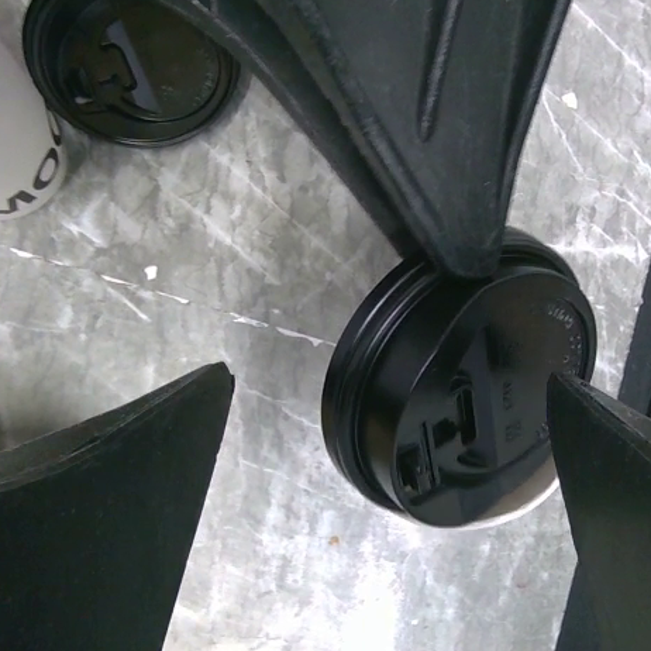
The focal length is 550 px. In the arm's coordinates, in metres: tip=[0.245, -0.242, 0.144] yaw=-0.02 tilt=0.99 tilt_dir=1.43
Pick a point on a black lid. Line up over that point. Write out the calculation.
Black lid: pixel (130, 73)
Where the gripper would land: (386, 383)
Error right in the picture: about -0.108 m
Error up in the picture: about 0.142 m
Picture right, in the arm's axes = (cos(yaw), sin(yaw)) = (cos(-0.02), sin(-0.02)) = (1.000, -0.020)
Picture up, in the arm's axes = (-sin(yaw), cos(yaw)) = (0.020, 1.000)
Move = error right * picture right + error up * picture up = -0.108 * (1.000, -0.020) + 0.142 * (0.020, 1.000) = (-0.105, 0.144) m
Target = tip + move = (0.245, -0.242) + (-0.105, 0.144) = (0.140, -0.098) m
Length of the move = sqrt((-0.105)^2 + 0.144^2) = 0.178 m
Already lined up (within 0.02 m)? 0.178 >= 0.02, so no
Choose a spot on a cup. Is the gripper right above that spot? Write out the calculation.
Cup: pixel (10, 138)
Where the gripper would land: (386, 383)
Error right in the picture: about -0.130 m
Error up in the picture: about 0.084 m
Picture right, in the arm's axes = (cos(yaw), sin(yaw)) = (cos(-0.02), sin(-0.02)) = (1.000, -0.020)
Picture up, in the arm's axes = (-sin(yaw), cos(yaw)) = (0.020, 1.000)
Move = error right * picture right + error up * picture up = -0.130 * (1.000, -0.020) + 0.084 * (0.020, 1.000) = (-0.128, 0.087) m
Target = tip + move = (0.245, -0.242) + (-0.128, 0.087) = (0.117, -0.155) m
Length of the move = sqrt((-0.128)^2 + 0.087^2) = 0.155 m
Lined up (within 0.02 m)? 0.155 >= 0.02, so no
